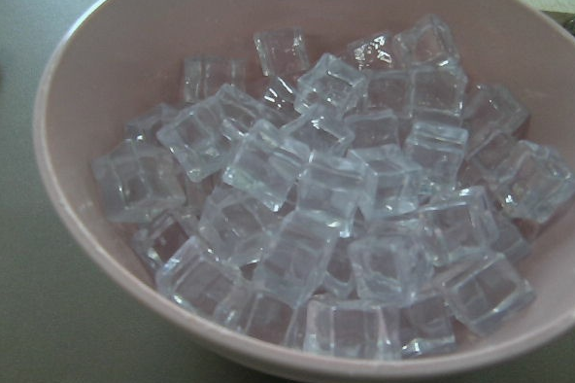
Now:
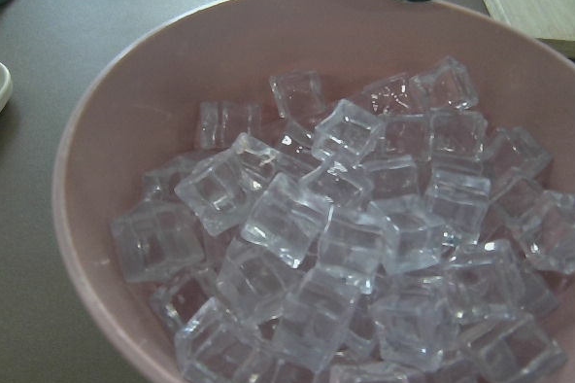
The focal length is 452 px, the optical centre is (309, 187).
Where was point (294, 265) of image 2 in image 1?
[275, 209]
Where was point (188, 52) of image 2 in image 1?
[172, 2]
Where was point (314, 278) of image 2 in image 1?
[293, 219]
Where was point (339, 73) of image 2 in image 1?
[323, 30]
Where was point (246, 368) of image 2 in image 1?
[225, 305]
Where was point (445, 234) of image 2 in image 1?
[423, 183]
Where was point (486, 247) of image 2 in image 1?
[461, 193]
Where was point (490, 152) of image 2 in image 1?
[470, 109]
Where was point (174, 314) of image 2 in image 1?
[155, 256]
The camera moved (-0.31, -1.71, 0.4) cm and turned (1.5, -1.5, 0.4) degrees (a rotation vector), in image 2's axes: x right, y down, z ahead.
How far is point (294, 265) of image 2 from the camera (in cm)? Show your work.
Same point in image 1: (275, 209)
Lens distortion: small
With the camera's turn undone = (275, 209) rotated by (-1.5, 1.5, -0.4) degrees = (287, 221)
Disparity in y = 221 - 265 = -44 px
Pixels from centre = 221 - 187 = 34 px
Depth = (focal length × move down - pixels from centre × move ahead) / disparity = (452 × (-1.71) - 34 × 0.4) / (-44) = (-772.92 - 13.6) / (-44) = -786.52 / (-44) = 17.9 cm
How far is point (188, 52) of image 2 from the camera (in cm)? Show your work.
Same point in image 1: (172, 2)
Lens distortion: small
With the camera's turn undone = (172, 2) rotated by (-1.5, 1.5, -0.4) degrees = (185, 18)
Disparity in y = 18 - 52 = -34 px
Pixels from centre = 18 - 187 = -169 px
Depth = (focal length × move down - pixels from centre × move ahead) / disparity = (452 × (-1.71) - (-169) × 0.4) / (-34) = (-772.92 - (-67.6)) / (-34) = -705.32 / (-34) = 20.7 cm
